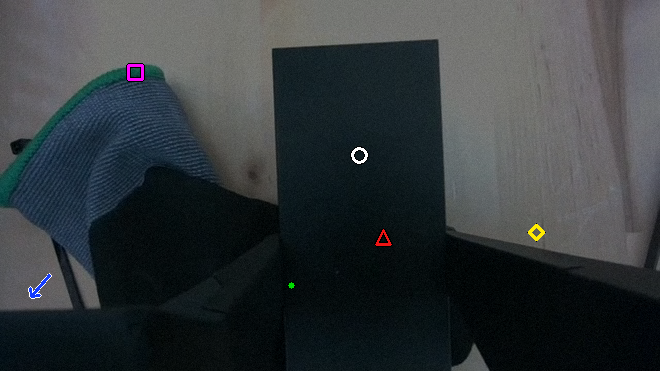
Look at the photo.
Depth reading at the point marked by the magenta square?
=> 11.9 cm.
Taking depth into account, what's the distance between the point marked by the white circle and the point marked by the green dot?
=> 4.3 cm.
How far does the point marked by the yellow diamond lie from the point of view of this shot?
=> 12.3 cm.
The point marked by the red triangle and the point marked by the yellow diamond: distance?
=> 6.6 cm.
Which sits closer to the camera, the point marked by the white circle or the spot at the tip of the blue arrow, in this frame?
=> The point marked by the white circle.
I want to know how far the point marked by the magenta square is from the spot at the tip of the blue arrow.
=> 10.5 cm.
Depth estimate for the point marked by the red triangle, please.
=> 9.7 cm.
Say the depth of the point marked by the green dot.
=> 9.8 cm.
